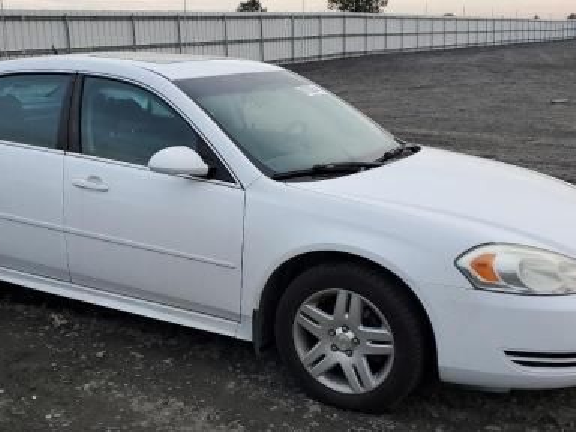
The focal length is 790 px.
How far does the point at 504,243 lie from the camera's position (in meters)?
3.48

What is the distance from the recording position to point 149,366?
14.0 ft

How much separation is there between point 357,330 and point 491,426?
77 cm

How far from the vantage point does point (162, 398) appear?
154 inches

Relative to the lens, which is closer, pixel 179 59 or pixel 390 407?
pixel 390 407

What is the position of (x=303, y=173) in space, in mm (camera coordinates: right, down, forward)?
(78, -216, 4038)

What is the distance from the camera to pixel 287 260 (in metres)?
3.77

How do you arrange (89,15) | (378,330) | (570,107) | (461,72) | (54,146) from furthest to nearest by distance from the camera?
(461,72), (89,15), (570,107), (54,146), (378,330)

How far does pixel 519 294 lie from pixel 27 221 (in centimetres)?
280

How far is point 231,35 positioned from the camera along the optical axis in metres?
30.0

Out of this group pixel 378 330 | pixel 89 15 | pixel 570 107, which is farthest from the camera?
pixel 89 15

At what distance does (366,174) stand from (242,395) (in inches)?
50.8

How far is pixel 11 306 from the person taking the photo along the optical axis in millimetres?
5118

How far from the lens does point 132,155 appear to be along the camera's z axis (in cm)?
428

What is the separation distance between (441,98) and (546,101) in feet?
8.08

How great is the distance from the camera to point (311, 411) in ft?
12.4

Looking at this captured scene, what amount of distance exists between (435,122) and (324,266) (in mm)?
11739

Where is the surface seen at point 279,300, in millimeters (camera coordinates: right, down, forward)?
(-42, 421, 3917)

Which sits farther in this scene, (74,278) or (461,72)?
(461,72)

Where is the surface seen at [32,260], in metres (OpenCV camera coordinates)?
(-1.54, 0.27, 4.68)

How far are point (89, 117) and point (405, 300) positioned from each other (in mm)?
2125

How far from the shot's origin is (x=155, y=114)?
4294 mm

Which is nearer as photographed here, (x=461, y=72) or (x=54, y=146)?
(x=54, y=146)
